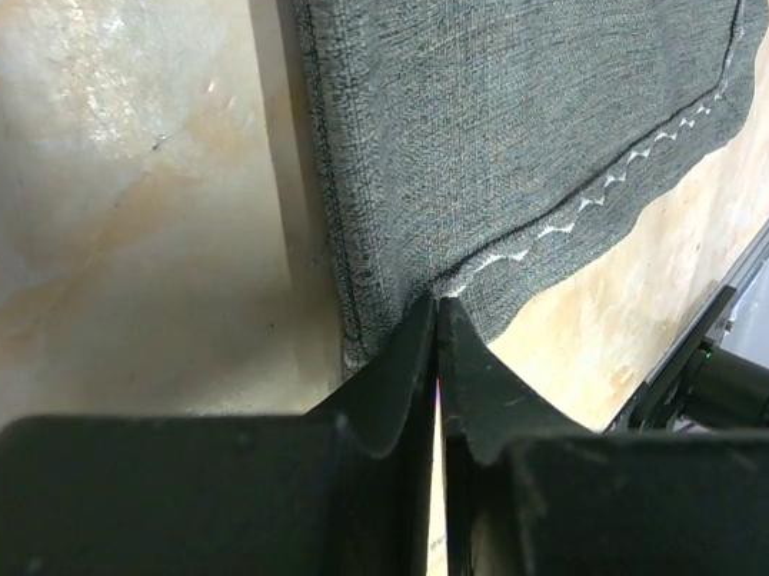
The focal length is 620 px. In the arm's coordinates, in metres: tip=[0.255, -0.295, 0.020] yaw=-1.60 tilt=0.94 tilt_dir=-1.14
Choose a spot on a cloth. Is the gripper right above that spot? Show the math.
Cloth: pixel (533, 22)
Going straight down, the gripper lands at: (406, 298)
Error right in the picture ≈ 0.041 m
Error up in the picture ≈ 0.062 m
Picture right, in the arm's axes = (cos(yaw), sin(yaw)) = (cos(-1.60), sin(-1.60)) = (-0.029, -1.000)
Picture up, in the arm's axes = (-sin(yaw), cos(yaw)) = (1.000, -0.029)
Move = error right × picture right + error up × picture up = 0.041 × (-0.029, -1.000) + 0.062 × (1.000, -0.029) = (0.061, -0.043) m
New position = tip + move = (0.255, -0.295) + (0.061, -0.043) = (0.316, -0.338) m
Distance to move = √(0.061² + (-0.043)²) = 0.075 m
Lined up (within 0.02 m)? 0.075 ≥ 0.02, so no
